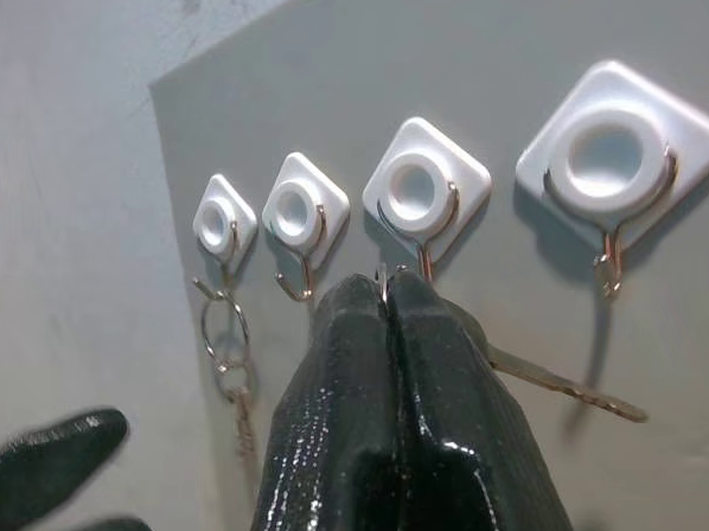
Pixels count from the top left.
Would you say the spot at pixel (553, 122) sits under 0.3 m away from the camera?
yes
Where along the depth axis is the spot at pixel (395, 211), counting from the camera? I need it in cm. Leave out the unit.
16.9
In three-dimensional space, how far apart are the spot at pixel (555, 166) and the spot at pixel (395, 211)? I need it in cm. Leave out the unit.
5.5
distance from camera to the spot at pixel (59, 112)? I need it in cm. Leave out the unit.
34.9
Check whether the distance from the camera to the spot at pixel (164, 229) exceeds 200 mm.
yes
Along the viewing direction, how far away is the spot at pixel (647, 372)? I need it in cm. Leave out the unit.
13.1
